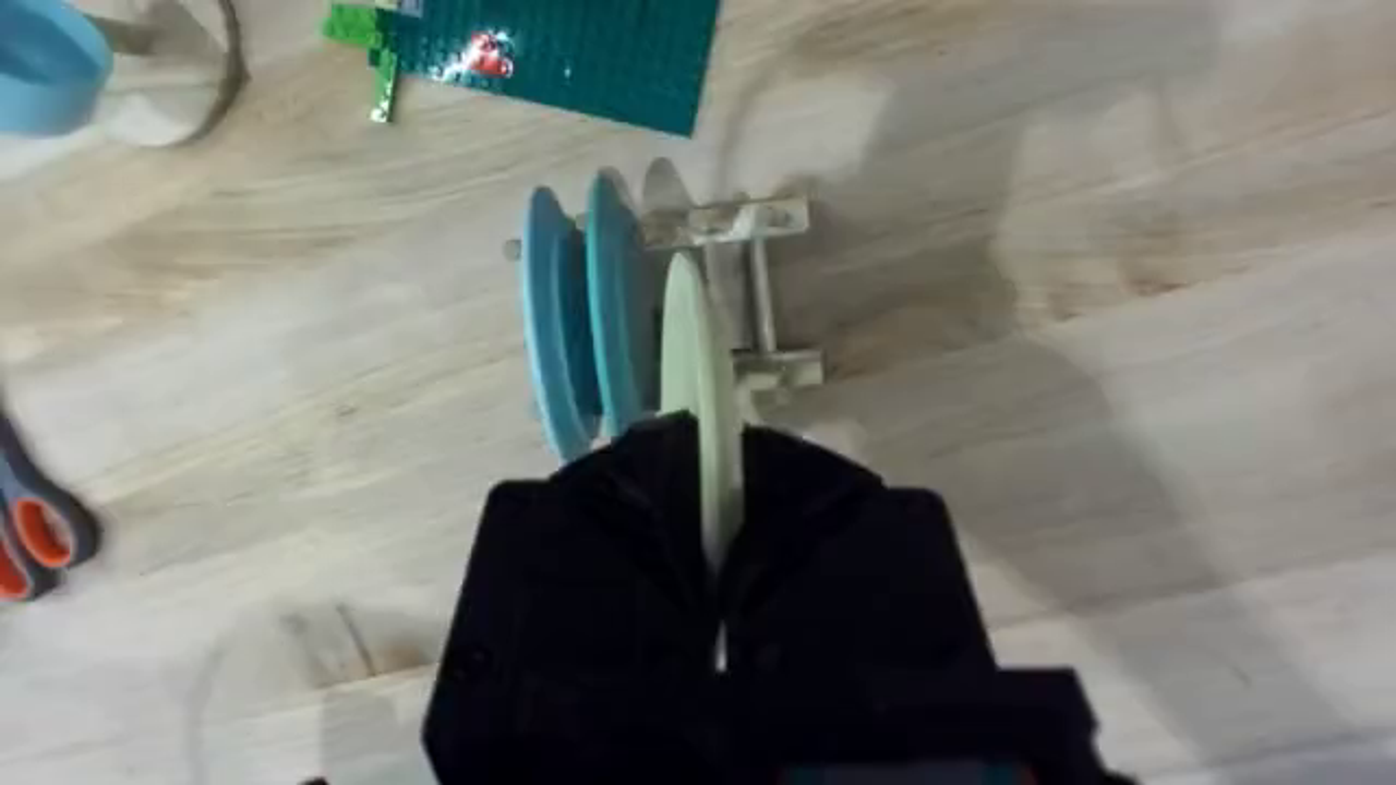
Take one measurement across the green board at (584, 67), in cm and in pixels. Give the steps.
Physical size: about 14.6 cm
Endpoints: (400, 67), (705, 67)
Apparent size = 705 - 400 = 305 px
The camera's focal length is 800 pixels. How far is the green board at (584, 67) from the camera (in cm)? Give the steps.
Depth = focal length * physical size / apparent size = 800 * 14.6 / 305 = 38.3 cm
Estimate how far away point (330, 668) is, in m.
0.45
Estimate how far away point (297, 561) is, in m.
0.44
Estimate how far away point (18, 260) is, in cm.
43.9
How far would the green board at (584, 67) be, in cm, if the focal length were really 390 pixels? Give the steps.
Depth = focal length * physical size / apparent size = 390 * 14.6 / 305 = 18.7 cm
